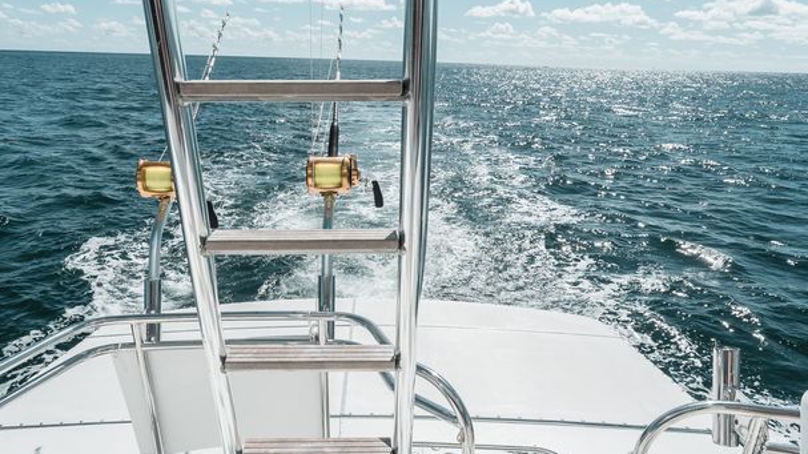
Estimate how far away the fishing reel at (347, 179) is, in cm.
183.7
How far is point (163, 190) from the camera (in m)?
2.14
